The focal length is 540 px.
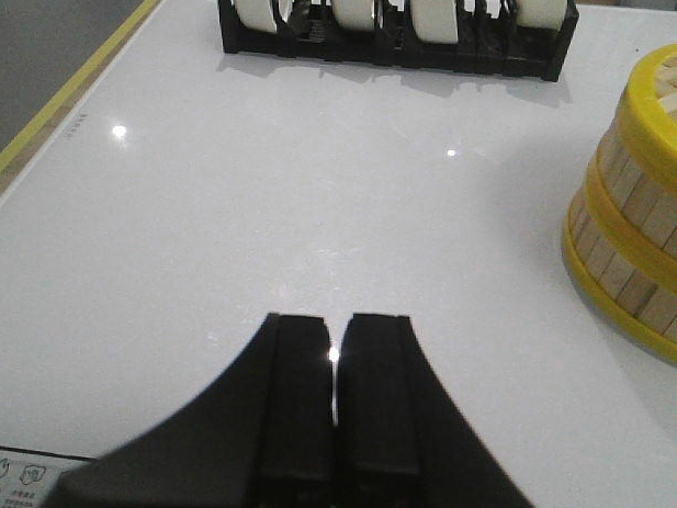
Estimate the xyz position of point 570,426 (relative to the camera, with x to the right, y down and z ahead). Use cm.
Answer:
(14.5, 10.8, 34.5)

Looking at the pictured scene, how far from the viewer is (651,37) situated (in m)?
0.714

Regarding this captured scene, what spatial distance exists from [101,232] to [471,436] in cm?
42.4

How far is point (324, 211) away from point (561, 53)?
1.155ft

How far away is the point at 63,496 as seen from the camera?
0.204 ft

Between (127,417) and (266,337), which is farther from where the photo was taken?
(127,417)

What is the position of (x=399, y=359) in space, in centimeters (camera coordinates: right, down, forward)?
(1.1, 1.9, 10.0)

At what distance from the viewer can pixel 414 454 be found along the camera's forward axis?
7.7 centimetres

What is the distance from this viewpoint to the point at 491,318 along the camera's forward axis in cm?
39.8

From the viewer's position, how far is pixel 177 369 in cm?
36.3

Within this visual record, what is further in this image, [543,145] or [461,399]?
[543,145]

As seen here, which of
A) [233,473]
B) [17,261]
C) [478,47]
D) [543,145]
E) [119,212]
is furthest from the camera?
[478,47]

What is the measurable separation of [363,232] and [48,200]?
0.899 ft

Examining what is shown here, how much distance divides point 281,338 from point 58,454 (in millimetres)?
285

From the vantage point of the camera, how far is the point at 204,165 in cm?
50.7

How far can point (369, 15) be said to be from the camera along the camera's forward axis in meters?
0.616

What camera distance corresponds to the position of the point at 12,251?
0.427 meters

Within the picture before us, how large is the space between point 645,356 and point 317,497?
0.378 m

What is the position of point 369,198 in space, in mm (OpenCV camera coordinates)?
(28, -51, 483)

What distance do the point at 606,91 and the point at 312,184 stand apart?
0.376 meters

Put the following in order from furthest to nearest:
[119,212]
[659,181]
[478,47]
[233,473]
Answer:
[478,47]
[119,212]
[659,181]
[233,473]

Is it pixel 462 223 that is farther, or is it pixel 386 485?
pixel 462 223

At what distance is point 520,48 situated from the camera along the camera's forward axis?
0.627m
